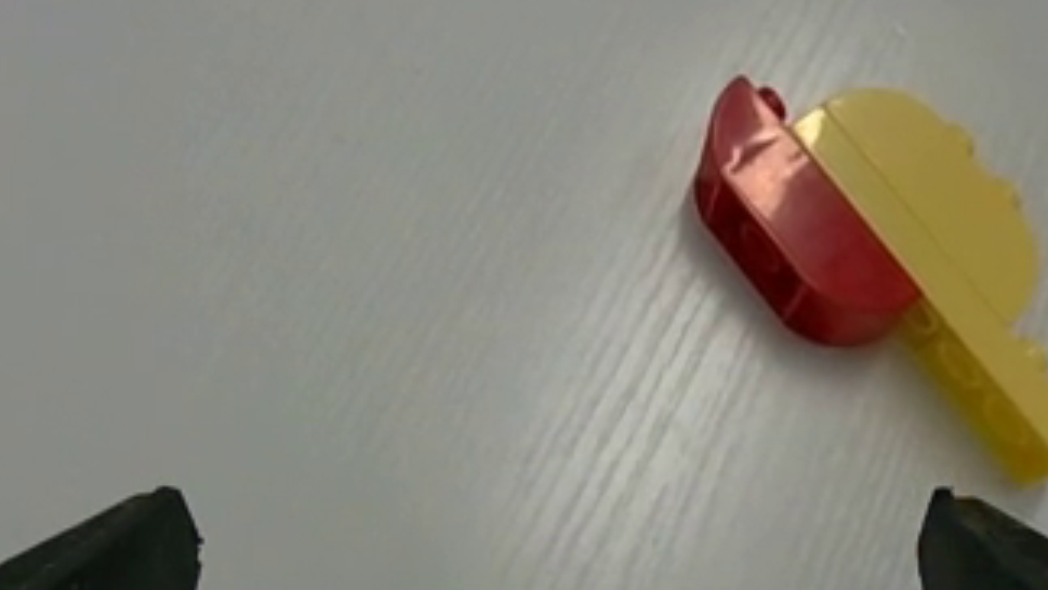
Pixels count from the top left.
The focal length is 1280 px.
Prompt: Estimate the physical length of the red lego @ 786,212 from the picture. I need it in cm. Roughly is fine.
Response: Approx. 6 cm.

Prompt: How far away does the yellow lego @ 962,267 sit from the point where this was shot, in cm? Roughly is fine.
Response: Approx. 27 cm.

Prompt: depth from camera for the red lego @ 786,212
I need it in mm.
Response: Approx. 272 mm.

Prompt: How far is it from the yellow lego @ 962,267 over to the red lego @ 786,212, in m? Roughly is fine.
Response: Approx. 0.04 m.

